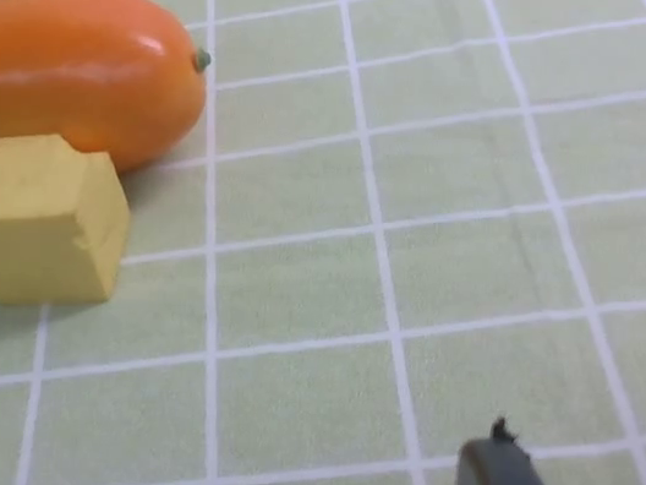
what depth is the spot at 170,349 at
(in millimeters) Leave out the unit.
294
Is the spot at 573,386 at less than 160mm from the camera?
no
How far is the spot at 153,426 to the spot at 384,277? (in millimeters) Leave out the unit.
75
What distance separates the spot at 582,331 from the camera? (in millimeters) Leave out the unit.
283
